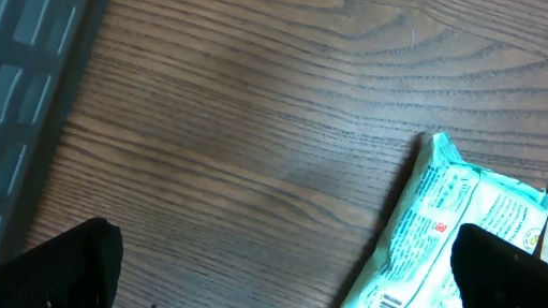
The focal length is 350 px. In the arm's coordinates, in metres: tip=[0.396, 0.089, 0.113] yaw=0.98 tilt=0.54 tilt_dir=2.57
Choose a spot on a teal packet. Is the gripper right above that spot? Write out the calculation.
Teal packet: at (457, 194)
Spot straight below the gripper: (284, 186)
Gap right in the image ~ 0.091 m
Gap up in the image ~ 0.001 m
Image right, in the arm's axes = (cos(yaw), sin(yaw)) = (cos(0.98), sin(0.98)) = (0.557, 0.830)
Image up, in the arm's axes = (-sin(yaw), cos(yaw)) = (-0.830, 0.557)
Move = gap right * image right + gap up * image up = 0.091 * (0.557, 0.830) + 0.001 * (-0.830, 0.557) = (0.050, 0.076) m
Goal = tip + move = (0.396, 0.089) + (0.050, 0.076) = (0.446, 0.165) m
Distance to move = sqrt(0.050**2 + 0.076**2) = 0.091 m
Lined up (within 0.02 m)? 0.091 >= 0.02, so no
